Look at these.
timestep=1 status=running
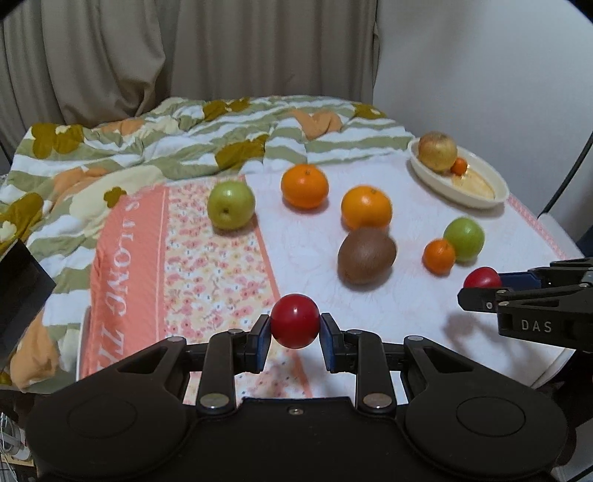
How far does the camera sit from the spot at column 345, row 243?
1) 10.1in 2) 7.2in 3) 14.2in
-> 1)
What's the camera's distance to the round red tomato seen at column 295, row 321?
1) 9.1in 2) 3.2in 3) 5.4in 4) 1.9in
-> 3)
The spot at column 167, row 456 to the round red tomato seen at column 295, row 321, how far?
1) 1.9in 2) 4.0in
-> 2)
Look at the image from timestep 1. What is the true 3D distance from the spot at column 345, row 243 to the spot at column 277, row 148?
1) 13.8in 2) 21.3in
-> 2)
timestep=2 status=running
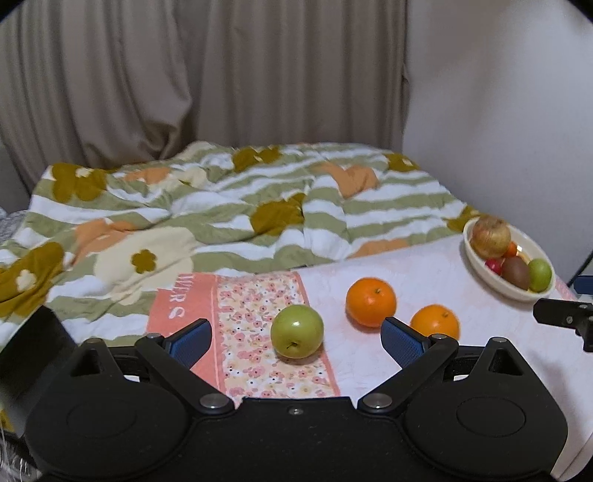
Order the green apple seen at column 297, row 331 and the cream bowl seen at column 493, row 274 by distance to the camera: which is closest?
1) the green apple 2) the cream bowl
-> 1)
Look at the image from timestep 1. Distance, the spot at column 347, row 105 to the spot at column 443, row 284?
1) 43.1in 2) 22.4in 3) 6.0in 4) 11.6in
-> 1)
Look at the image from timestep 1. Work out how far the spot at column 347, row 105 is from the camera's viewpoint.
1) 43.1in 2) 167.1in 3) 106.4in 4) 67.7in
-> 1)
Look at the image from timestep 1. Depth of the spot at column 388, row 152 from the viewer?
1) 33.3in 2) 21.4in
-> 1)
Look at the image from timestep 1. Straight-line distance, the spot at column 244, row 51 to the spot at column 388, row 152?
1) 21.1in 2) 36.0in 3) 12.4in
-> 2)
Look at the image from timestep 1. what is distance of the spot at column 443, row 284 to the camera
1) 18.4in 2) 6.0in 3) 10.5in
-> 3)
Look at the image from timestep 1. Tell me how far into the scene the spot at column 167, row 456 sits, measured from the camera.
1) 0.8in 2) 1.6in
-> 2)
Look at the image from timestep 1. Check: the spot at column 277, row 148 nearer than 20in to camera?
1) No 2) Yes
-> 1)
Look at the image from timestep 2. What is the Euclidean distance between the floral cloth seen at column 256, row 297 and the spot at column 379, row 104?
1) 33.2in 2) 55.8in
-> 2)
